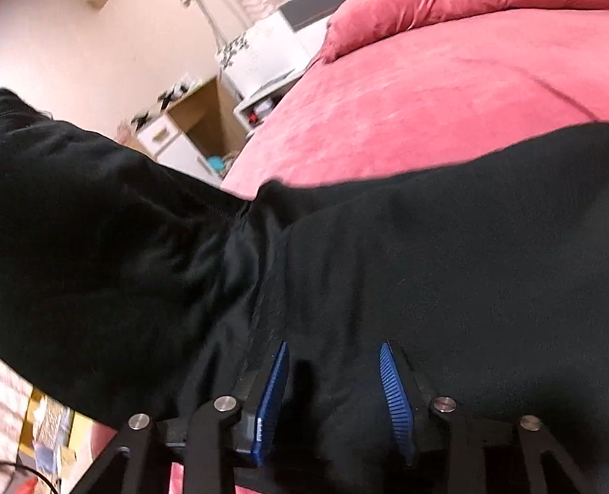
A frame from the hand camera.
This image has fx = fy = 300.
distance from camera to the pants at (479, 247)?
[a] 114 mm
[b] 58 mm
a
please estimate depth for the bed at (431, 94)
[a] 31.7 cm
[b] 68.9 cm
a
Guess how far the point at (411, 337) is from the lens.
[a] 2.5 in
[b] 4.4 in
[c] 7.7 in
b
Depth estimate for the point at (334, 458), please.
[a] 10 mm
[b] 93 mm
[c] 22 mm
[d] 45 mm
b
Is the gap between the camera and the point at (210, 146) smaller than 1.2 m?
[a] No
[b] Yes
a
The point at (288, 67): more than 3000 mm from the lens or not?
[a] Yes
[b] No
b
